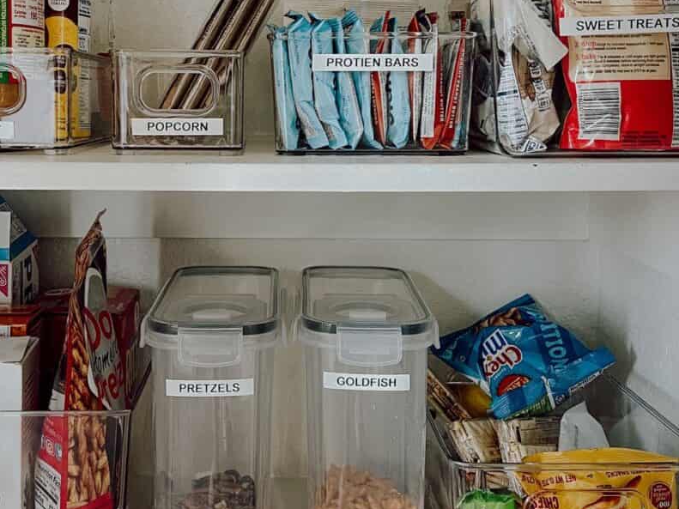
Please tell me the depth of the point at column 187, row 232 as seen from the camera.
50.2 inches.
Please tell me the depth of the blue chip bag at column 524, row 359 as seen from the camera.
45.4 inches.
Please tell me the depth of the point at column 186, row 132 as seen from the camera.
40.2 inches.
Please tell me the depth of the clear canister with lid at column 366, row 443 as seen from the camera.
41.3 inches.
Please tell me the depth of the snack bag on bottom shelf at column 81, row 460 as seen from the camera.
40.1 inches.
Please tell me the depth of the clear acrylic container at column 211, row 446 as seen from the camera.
41.2 inches.
